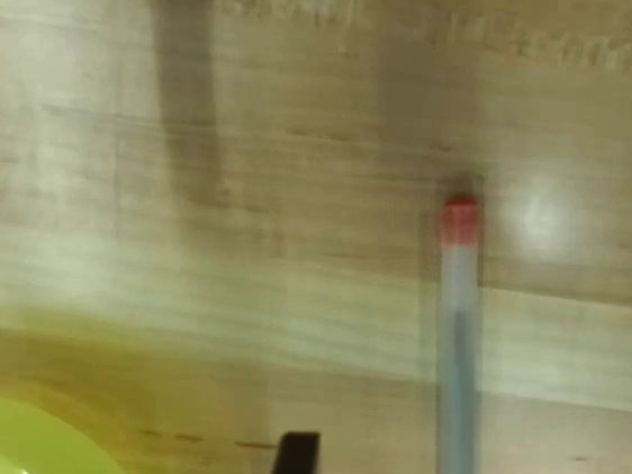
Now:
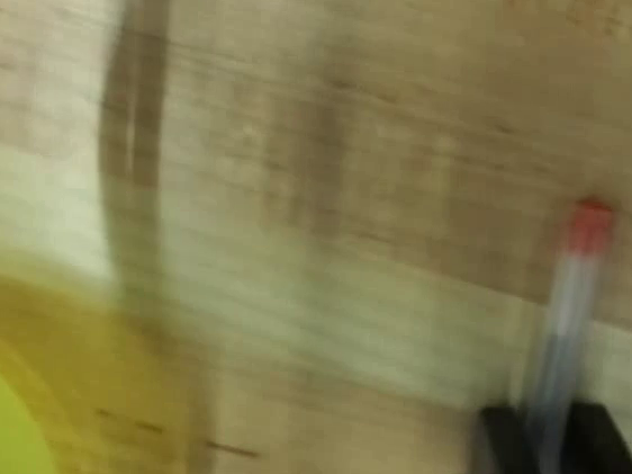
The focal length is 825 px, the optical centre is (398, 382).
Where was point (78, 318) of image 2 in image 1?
[112, 360]
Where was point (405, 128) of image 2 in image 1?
[360, 161]
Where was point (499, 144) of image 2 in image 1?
[442, 162]
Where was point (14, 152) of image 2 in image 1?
[32, 231]
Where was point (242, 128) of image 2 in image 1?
[221, 182]
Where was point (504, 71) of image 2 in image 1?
[436, 99]
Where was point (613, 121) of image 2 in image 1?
[535, 127]
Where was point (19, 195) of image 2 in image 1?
[44, 266]
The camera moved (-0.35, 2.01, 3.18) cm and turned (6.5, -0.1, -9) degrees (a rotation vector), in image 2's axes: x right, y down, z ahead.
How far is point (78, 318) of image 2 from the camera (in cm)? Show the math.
Same point in image 1: (112, 360)
Lens distortion: small
Without the rotation = (112, 360) rotated by (-6.5, 0.1, 9) degrees = (113, 409)
Shift in y = 409 − 318 = 91 px
Pixels from centre = 409 − 382 = 27 px
Depth = (focal length × move down − pixels from centre × move ahead) ÷ shift = (825 × 2.01 − 27 × 3.18) ÷ 91 = (1658.25 − 85.86) ÷ 91 = 1572.39 ÷ 91 = 17.3 cm
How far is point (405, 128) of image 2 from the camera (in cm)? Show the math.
Same point in image 1: (360, 161)
Lens distortion: small
Without the rotation = (360, 161) rotated by (-6.5, 0.1, 9) degrees = (389, 255)
Shift in y = 255 − 128 = 127 px
Pixels from centre = 255 − 382 = -127 px
Depth = (focal length × move down − pixels from centre × move ahead) ÷ shift = (825 × 2.01 − (-127) × 3.18) ÷ 127 = (1658.25 − (-403.86)) ÷ 127 = 2062.11 ÷ 127 = 16.2 cm
